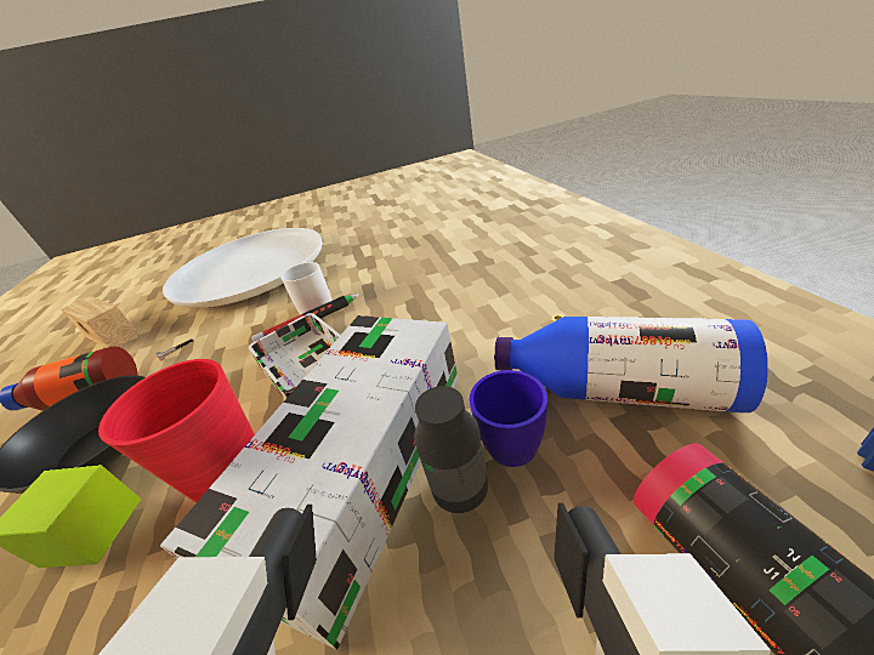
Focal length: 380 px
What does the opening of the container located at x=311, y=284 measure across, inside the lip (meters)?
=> 0.049 meters
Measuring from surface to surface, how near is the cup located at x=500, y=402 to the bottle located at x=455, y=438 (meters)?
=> 0.004 meters
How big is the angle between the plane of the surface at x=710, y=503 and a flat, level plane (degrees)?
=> 23°
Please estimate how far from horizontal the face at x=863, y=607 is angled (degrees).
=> 1°
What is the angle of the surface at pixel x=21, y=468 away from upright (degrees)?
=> 40°
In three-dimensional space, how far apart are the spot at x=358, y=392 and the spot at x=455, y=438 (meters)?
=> 0.089 meters
